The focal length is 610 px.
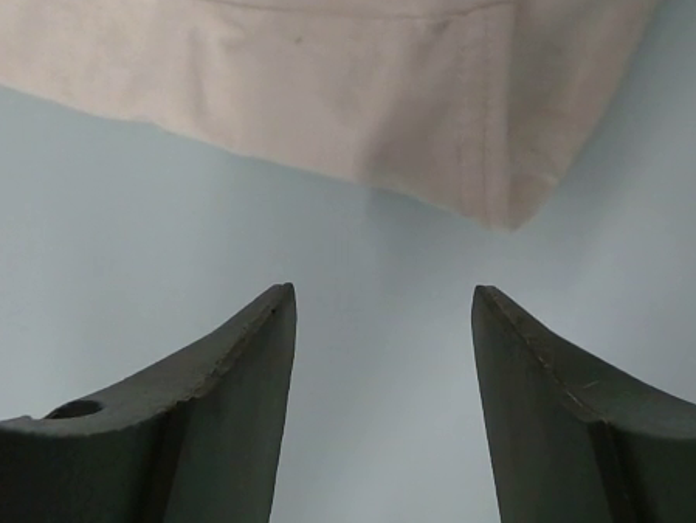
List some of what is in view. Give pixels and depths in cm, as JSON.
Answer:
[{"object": "cream shirt", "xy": [348, 24], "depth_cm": 16.6}]

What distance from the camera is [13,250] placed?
9.72 inches

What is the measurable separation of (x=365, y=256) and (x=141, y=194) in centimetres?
8.2

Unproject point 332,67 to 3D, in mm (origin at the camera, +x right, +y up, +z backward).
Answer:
(-4, 56, -173)

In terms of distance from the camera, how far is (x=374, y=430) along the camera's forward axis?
24.2 centimetres

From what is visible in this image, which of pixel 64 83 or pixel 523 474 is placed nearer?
pixel 523 474

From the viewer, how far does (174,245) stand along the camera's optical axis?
0.224 meters

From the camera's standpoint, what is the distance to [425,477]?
9.72 inches

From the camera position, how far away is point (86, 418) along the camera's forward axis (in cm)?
6.9

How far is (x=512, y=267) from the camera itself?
19.1cm

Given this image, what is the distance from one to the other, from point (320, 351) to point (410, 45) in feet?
0.382

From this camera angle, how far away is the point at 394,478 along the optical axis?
0.252 meters

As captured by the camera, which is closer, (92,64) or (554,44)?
(554,44)

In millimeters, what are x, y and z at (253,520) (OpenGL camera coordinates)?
(-15, -42, -101)

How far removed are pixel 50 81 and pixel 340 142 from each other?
0.327 feet

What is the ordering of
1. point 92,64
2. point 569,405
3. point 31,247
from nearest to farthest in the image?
1. point 569,405
2. point 92,64
3. point 31,247

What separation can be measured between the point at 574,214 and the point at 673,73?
0.047m

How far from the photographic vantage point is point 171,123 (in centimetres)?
19.6
